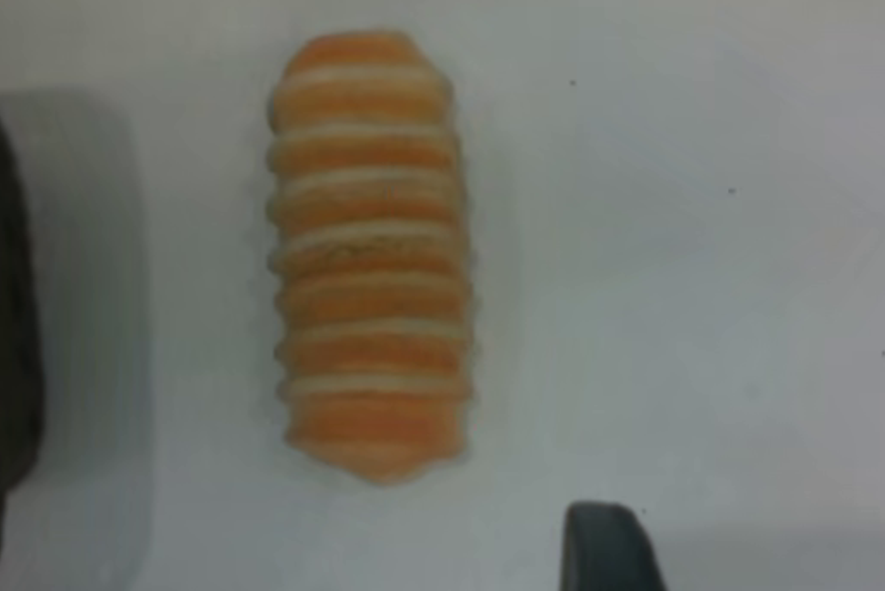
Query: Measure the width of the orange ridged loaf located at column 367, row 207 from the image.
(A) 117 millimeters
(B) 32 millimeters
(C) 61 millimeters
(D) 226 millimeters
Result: (C) 61 millimeters
